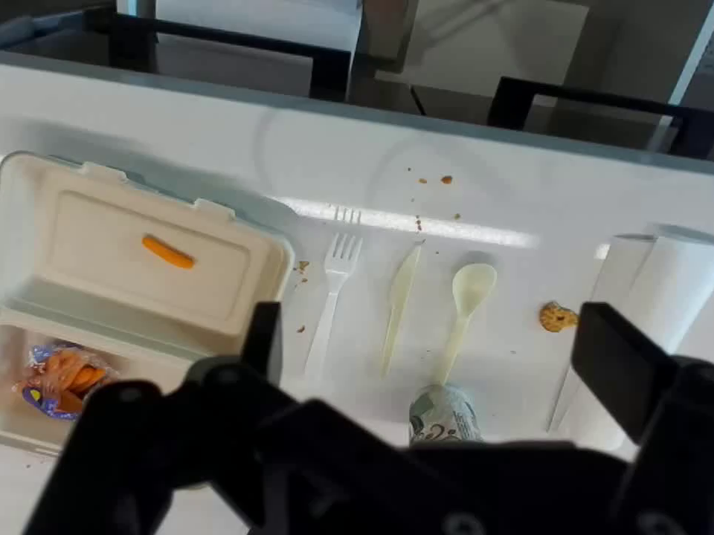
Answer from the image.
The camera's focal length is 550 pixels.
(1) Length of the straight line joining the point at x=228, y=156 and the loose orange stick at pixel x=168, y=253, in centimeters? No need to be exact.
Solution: 10
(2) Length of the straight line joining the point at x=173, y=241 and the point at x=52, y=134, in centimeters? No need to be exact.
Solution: 12
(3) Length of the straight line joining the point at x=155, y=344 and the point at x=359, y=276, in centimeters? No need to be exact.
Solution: 19
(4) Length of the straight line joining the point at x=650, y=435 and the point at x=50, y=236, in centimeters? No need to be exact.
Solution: 47
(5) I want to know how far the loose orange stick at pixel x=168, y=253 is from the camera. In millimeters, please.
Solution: 451
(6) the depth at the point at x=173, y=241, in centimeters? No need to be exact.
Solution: 45
